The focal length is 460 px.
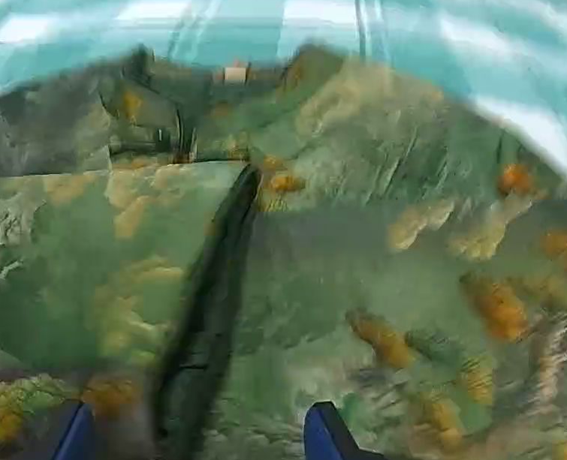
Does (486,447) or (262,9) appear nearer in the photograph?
(486,447)

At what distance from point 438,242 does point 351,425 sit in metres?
0.09

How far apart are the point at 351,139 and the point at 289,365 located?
0.14m

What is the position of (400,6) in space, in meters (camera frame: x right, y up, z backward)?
(0.136, 0.244, -0.454)

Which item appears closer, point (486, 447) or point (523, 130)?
point (486, 447)

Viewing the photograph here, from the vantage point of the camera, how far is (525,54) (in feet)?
1.33

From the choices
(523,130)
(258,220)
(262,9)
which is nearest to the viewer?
(258,220)

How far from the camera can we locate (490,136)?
0.834 ft

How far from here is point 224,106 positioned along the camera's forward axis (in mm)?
284

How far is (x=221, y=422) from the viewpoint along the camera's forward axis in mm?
141

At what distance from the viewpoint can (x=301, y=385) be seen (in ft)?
0.50

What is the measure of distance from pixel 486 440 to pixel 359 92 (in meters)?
0.21

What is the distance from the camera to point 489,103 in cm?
33.6

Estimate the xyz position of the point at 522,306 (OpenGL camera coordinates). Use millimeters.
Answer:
(99, -27, -170)

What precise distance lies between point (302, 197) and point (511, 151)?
0.437 feet

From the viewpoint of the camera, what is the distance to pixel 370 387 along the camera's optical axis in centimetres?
15.1

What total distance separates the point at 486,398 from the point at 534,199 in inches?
4.69

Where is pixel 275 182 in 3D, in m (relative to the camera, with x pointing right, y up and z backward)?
(-0.003, 0.023, -0.227)

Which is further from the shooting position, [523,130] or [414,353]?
[523,130]

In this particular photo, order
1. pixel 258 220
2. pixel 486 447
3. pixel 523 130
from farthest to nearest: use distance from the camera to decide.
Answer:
pixel 523 130, pixel 258 220, pixel 486 447

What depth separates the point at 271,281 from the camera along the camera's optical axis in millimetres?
183

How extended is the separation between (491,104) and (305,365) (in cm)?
28.2

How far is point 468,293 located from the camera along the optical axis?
0.18 m
